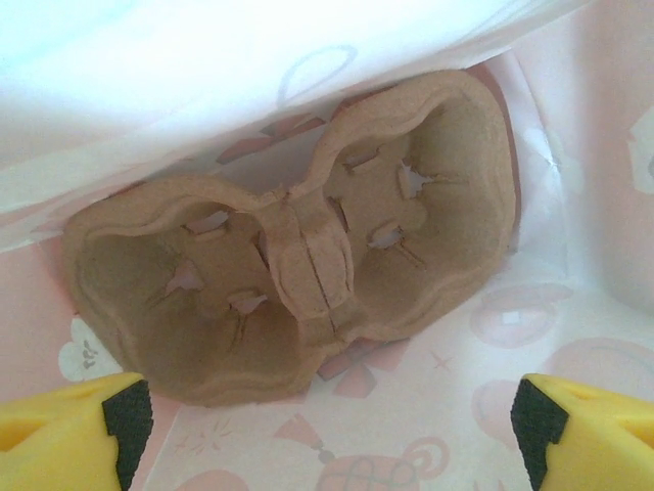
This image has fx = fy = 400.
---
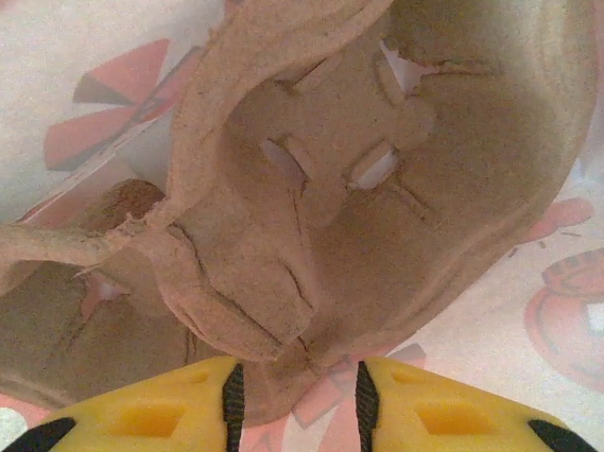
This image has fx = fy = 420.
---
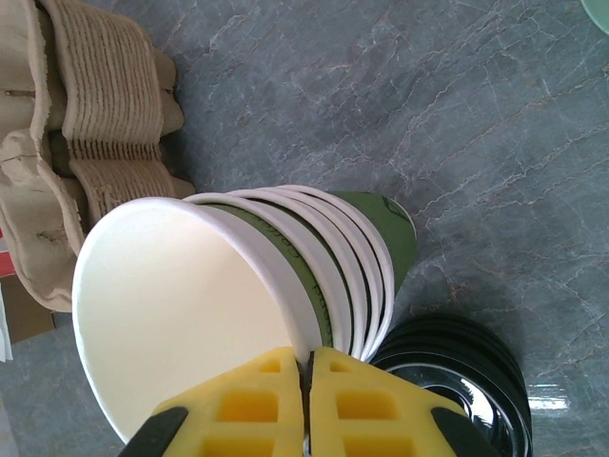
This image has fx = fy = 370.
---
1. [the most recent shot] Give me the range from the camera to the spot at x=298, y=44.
Roughly 10.6 in from the viewpoint.
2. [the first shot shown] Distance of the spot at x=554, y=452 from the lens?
3.1 in.
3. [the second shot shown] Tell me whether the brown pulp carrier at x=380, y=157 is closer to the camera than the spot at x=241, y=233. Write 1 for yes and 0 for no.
0
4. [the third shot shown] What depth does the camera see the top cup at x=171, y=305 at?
Depth: 5.6 in.
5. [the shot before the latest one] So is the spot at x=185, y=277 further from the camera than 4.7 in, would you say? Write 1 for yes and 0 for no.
0
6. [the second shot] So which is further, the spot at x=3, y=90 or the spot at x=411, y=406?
The spot at x=3, y=90 is the more distant one.
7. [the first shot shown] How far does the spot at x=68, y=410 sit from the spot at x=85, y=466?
Straight line: 0.4 in.
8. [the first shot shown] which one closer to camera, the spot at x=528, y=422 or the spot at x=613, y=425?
the spot at x=613, y=425
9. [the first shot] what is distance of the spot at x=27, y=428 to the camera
Maybe 2.7 in.
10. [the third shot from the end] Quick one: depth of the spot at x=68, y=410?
Maybe 2.8 in.
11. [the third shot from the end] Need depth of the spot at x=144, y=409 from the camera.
3.6 in or so.
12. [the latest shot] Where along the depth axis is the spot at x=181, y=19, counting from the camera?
Maybe 12.5 in.
